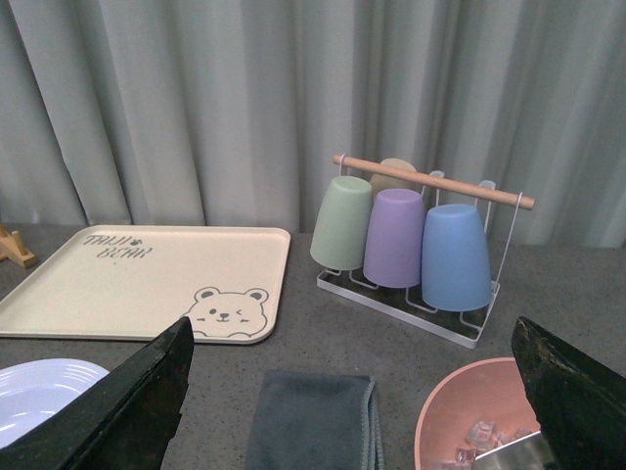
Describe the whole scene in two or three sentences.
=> A dark grey tabletop holds a beige tray with a bear drawing, a rack of upside-down pastel cups, a folded dark cloth, a white plate and a pink bowl with clear cubes and a metallic object in it. Pale grey curtains hang behind the table. Two dark gripper fingers reach in from the lower left and right.
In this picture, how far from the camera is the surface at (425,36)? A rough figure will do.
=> 545 mm
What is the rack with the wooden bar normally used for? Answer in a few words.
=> Holding and drying cups
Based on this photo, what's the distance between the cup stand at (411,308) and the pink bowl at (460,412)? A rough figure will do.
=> 200 mm
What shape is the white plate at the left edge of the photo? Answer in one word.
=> Round
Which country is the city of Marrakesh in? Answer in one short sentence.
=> Marrakesh is in Morocco.
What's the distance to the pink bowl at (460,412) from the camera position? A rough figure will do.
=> 325 mm
